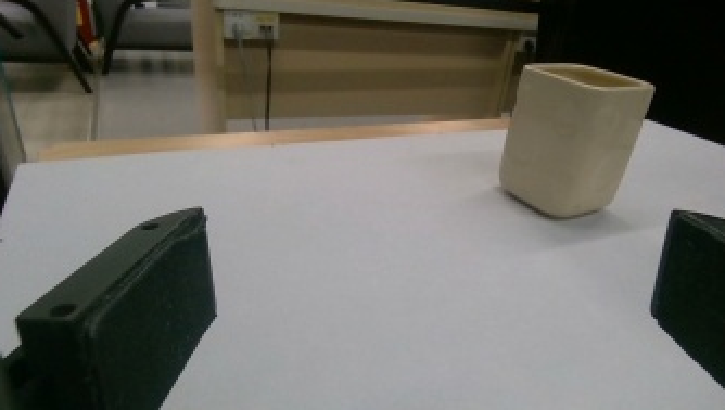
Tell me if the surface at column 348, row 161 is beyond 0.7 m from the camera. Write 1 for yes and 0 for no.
0

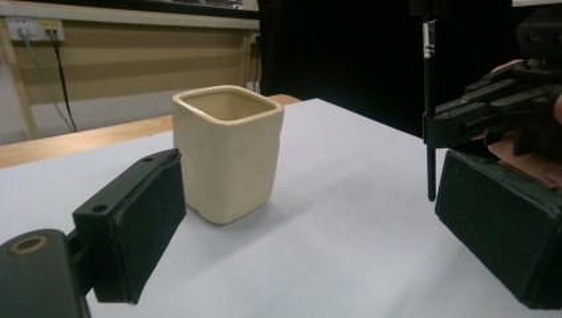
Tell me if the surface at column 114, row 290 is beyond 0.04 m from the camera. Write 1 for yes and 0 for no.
1

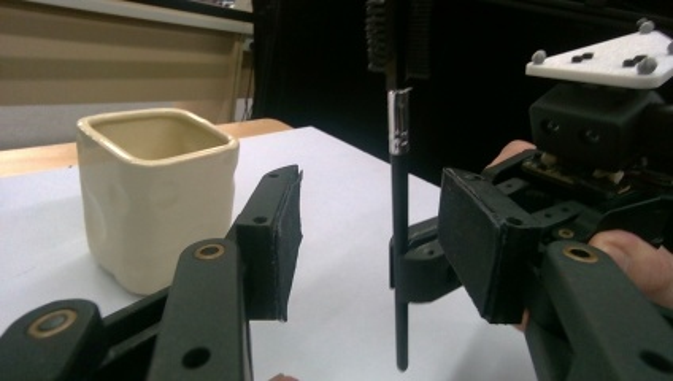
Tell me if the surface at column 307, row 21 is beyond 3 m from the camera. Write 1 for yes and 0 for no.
0

